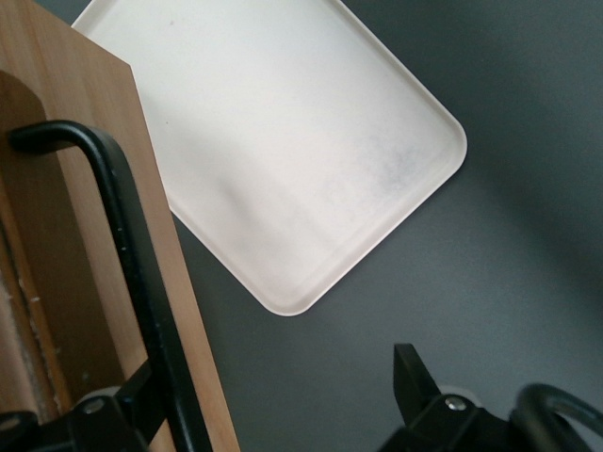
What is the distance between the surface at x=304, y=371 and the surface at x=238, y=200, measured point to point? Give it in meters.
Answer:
around 0.200 m
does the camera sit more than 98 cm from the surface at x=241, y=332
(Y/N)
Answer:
N
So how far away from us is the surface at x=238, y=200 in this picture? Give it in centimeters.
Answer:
around 38.3 cm
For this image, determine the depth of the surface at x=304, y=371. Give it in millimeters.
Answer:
around 398 mm
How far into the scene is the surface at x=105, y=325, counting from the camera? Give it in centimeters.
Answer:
around 14.0 cm
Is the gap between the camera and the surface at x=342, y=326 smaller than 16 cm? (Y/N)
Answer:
N
